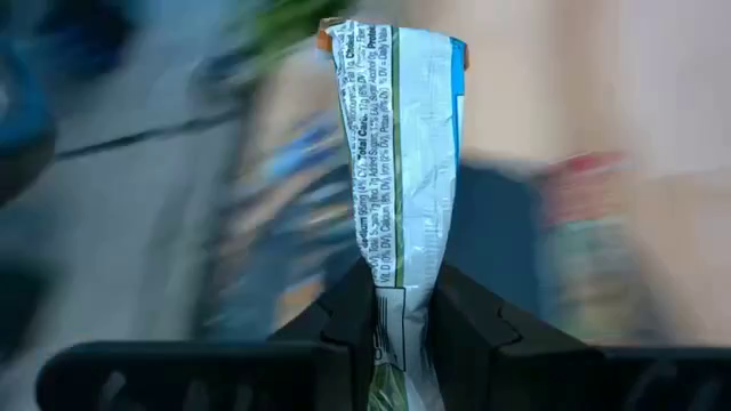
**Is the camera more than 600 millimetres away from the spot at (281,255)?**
no

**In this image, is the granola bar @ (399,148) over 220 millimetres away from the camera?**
no

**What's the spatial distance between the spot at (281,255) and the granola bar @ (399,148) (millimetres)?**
282 millimetres

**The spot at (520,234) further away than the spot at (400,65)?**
yes

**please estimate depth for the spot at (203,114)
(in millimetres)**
439 millimetres

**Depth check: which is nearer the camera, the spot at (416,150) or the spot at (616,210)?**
the spot at (416,150)

